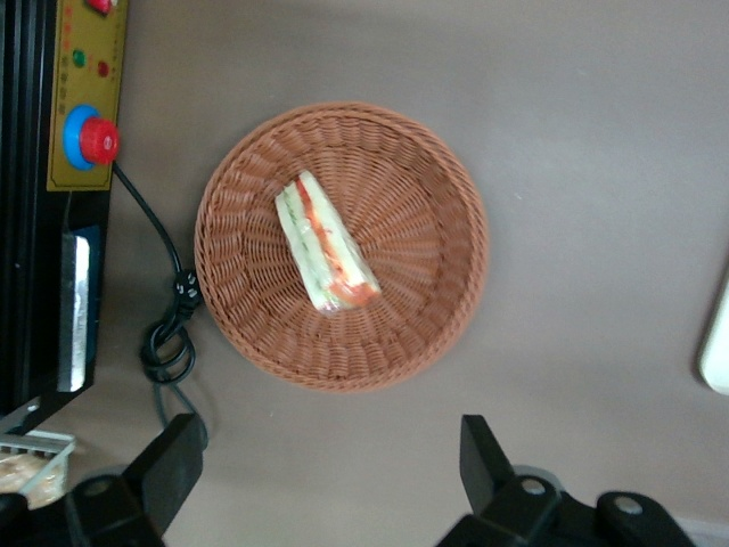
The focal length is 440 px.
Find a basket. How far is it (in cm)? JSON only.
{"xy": [443, 285], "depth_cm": 48.1}
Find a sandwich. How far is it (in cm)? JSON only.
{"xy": [325, 242], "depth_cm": 39.7}
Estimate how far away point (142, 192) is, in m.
0.480
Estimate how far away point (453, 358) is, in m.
0.526
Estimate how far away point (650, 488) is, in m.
0.568
